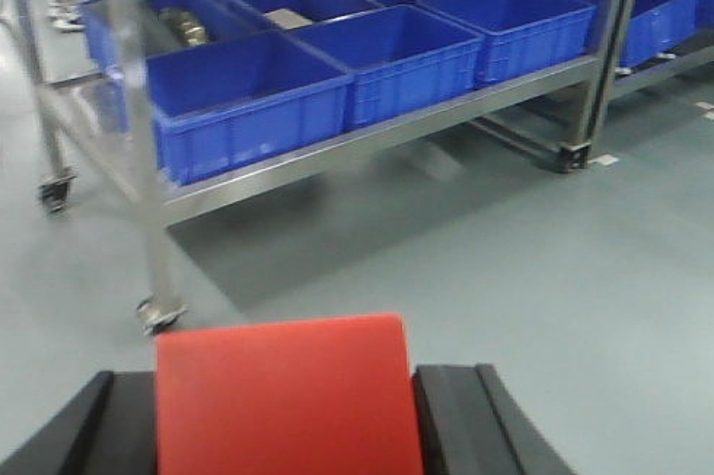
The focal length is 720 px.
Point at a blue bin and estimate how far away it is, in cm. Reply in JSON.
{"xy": [381, 51], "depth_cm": 202.4}
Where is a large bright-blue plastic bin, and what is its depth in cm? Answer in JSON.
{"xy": [216, 88], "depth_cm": 178.6}
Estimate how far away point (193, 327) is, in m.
1.707
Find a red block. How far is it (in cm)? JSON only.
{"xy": [290, 455], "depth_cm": 9.5}
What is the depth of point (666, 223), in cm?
204.1
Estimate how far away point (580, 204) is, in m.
2.132
